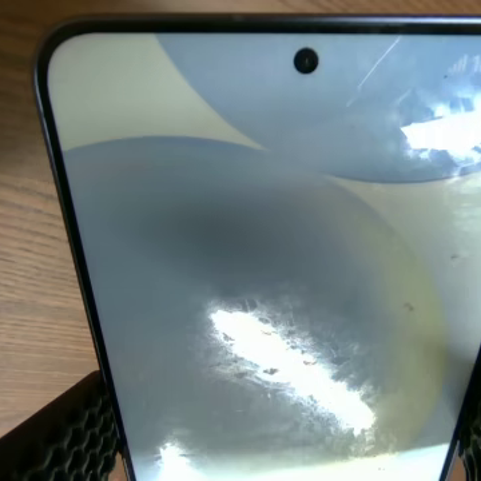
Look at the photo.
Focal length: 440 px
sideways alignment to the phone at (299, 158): 0.5 centimetres to the right
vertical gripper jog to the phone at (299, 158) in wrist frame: 5.4 centimetres up
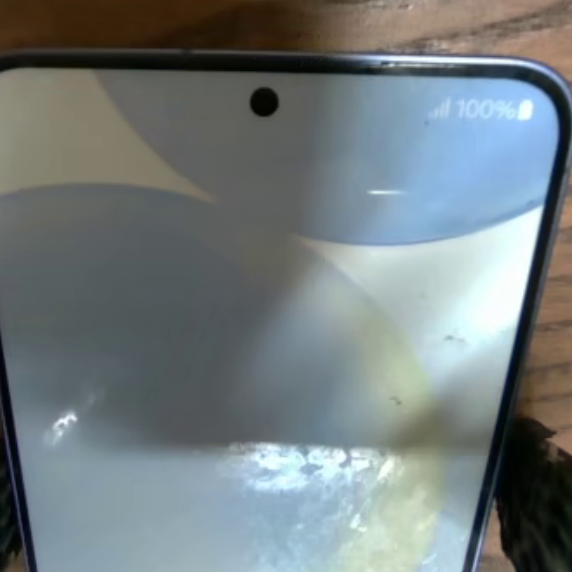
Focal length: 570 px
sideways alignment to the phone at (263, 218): 0.4 centimetres to the right
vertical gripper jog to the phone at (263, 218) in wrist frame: 4.6 centimetres up
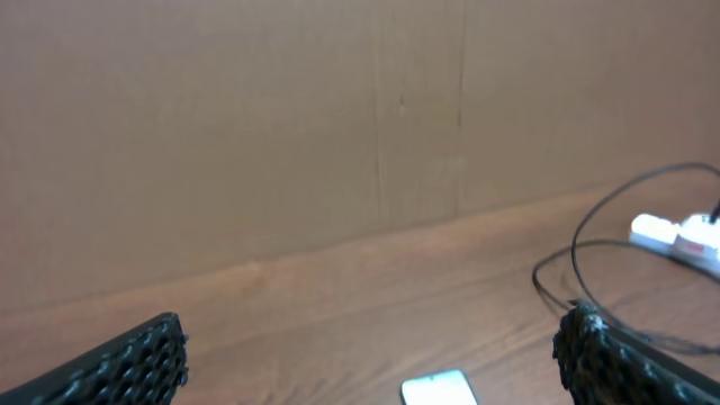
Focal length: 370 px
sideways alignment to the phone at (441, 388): 9.0 centimetres to the right
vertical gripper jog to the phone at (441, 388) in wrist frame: 29.1 centimetres down
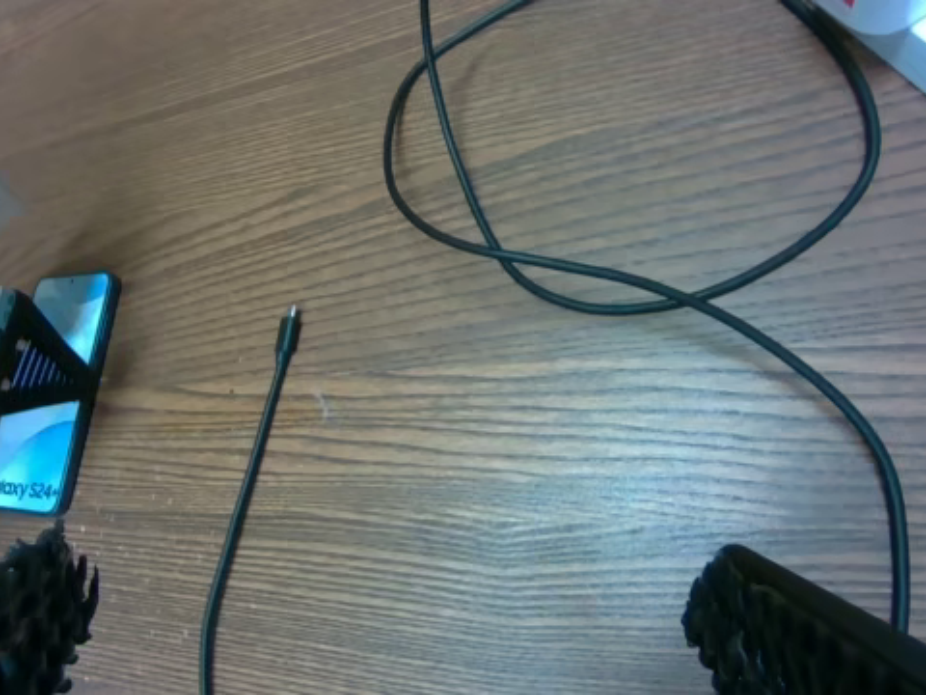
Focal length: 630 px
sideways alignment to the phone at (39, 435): 23.2 centimetres to the left
